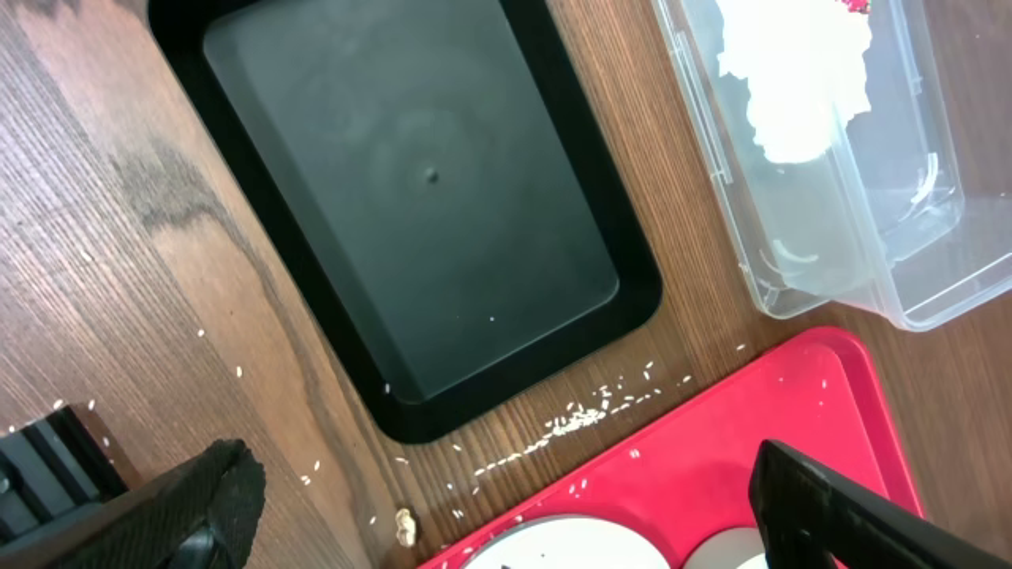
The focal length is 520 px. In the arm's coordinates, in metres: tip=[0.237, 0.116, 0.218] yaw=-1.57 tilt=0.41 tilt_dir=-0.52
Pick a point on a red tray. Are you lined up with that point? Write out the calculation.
Red tray: at (666, 482)
Where the gripper would land: (427, 301)
Error right in the image ~ 0.173 m
Error up in the image ~ -0.137 m
Image right, in the arm's axes = (cos(yaw), sin(yaw)) = (cos(-1.57), sin(-1.57)) = (0.001, -1.000)
Image up, in the arm's axes = (-sin(yaw), cos(yaw)) = (1.000, 0.001)
Move = error right * image right + error up * image up = 0.173 * (0.001, -1.000) + (-0.137) * (1.000, 0.001) = (-0.137, -0.173) m
New position = tip + move = (0.237, 0.116) + (-0.137, -0.173) = (0.100, -0.057) m
Length of the move = sqrt((-0.137)**2 + (-0.173)**2) = 0.221 m
Lined up (within 0.02 m)? 0.221 >= 0.02, so no
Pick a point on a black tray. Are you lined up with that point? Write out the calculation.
Black tray: at (396, 109)
Where the gripper would land: (427, 301)
Error right in the image ~ -0.018 m
Error up in the image ~ 0.114 m
Image right, in the arm's axes = (cos(yaw), sin(yaw)) = (cos(-1.57), sin(-1.57)) = (0.001, -1.000)
Image up, in the arm's axes = (-sin(yaw), cos(yaw)) = (1.000, 0.001)
Move = error right * image right + error up * image up = -0.018 * (0.001, -1.000) + 0.114 * (1.000, 0.001) = (0.114, 0.018) m
New position = tip + move = (0.237, 0.116) + (0.114, 0.018) = (0.351, 0.134) m
Length of the move = sqrt(0.114**2 + 0.018**2) = 0.115 m
Lined up (within 0.02 m)? 0.115 >= 0.02, so no
